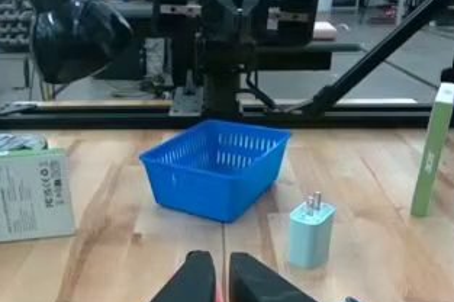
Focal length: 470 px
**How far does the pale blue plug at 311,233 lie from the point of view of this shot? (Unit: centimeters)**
approximately 38.5 centimeters

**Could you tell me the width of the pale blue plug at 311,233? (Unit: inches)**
approximately 1.5 inches

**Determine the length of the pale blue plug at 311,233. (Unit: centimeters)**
approximately 6.7 centimeters

